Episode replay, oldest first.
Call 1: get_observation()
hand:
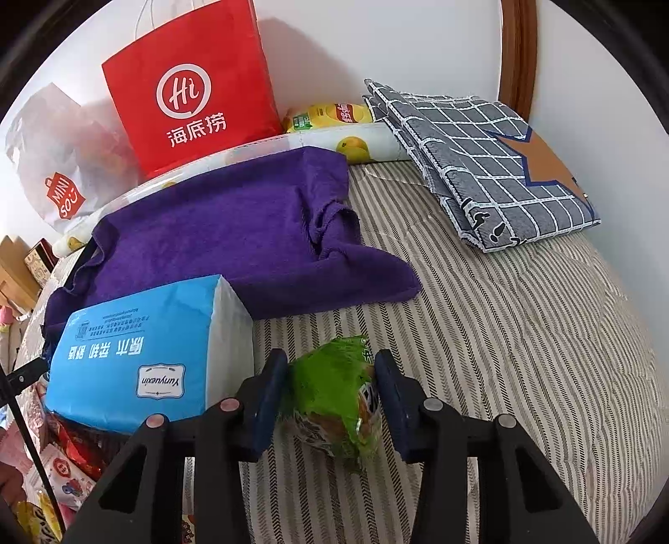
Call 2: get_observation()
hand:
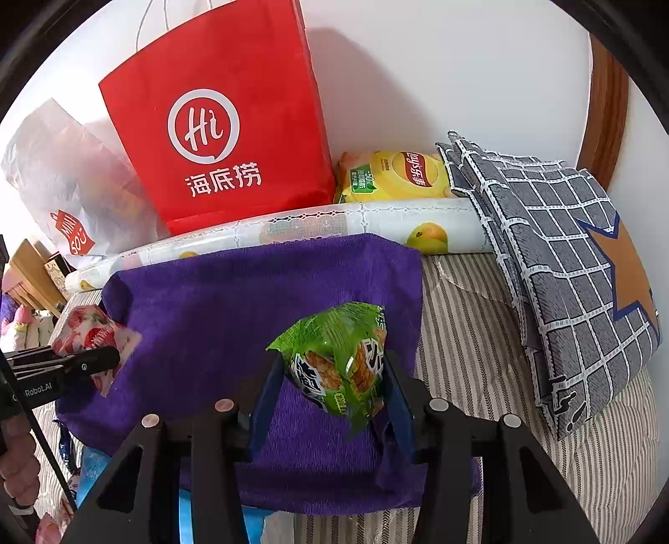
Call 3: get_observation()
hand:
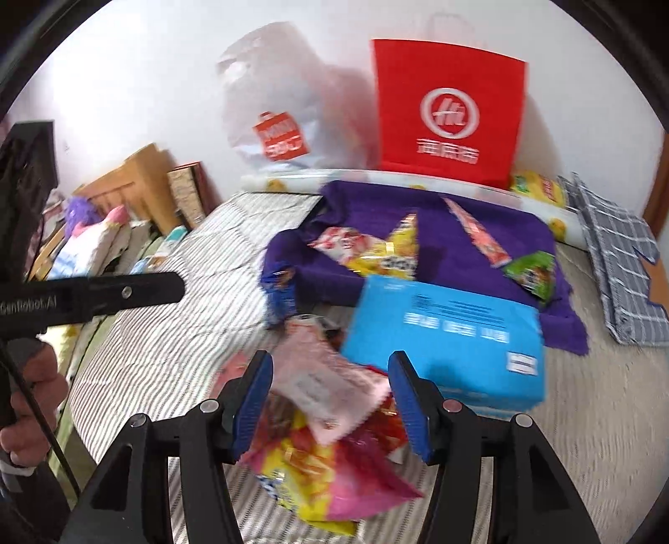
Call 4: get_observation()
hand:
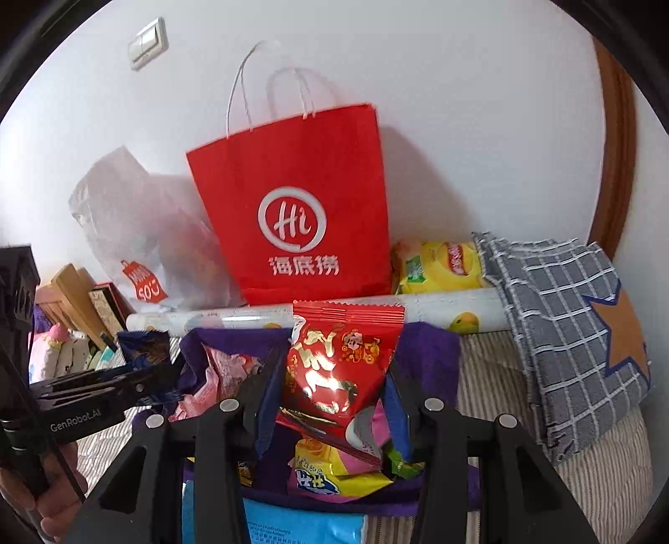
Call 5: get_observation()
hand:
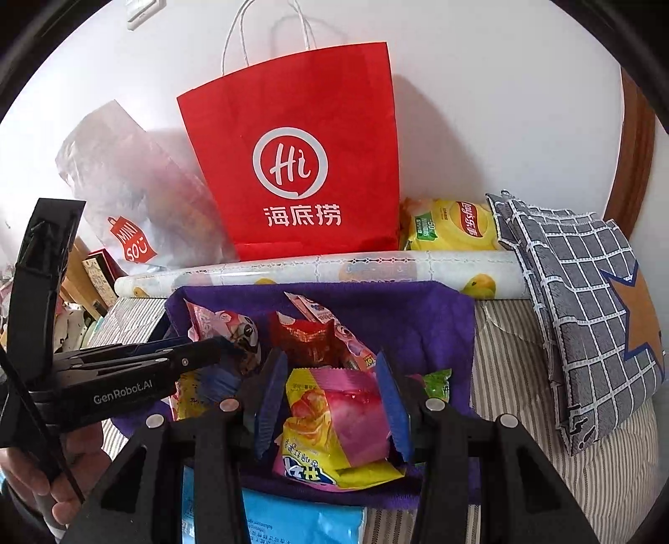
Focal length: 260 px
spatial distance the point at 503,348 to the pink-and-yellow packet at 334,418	20.4 cm.
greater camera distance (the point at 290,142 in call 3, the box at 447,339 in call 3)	The point at 290,142 in call 3.
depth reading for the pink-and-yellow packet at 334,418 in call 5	12.9 cm.
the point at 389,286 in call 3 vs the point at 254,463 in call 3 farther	The point at 389,286 in call 3.
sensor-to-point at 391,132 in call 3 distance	35.3 cm.
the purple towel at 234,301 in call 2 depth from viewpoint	23.4 cm.
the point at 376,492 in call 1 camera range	10.1 cm.
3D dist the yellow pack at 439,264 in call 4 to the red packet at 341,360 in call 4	31.0 cm.
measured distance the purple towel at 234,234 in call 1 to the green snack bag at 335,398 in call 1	19.3 cm.
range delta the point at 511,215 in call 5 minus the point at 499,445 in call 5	18.1 cm.
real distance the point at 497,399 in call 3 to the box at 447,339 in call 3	5.7 cm.
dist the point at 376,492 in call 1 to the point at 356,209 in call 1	23.6 cm.
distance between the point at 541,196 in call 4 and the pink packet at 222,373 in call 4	53.6 cm.
